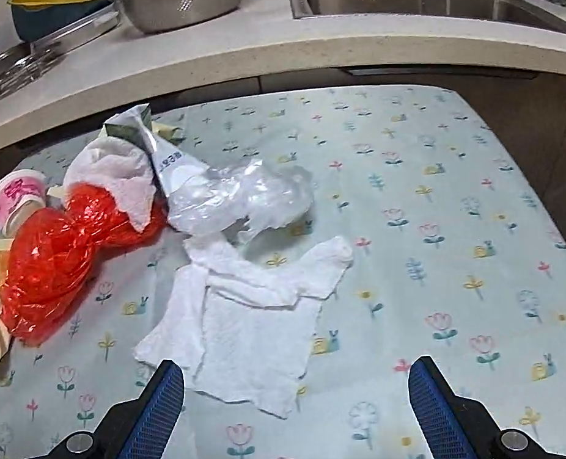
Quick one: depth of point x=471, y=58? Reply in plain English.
Approximately 16.7 in.
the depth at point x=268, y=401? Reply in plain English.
Looks like 7.7 in.
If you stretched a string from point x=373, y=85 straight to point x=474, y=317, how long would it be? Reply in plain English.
Best guess: 13.5 in.
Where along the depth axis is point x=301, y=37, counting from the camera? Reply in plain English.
About 17.1 in from the camera.
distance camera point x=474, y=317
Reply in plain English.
I'd estimate 8.3 in.
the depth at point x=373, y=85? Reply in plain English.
17.9 in.
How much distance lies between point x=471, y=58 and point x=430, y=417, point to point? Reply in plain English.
Looks like 19.2 in.
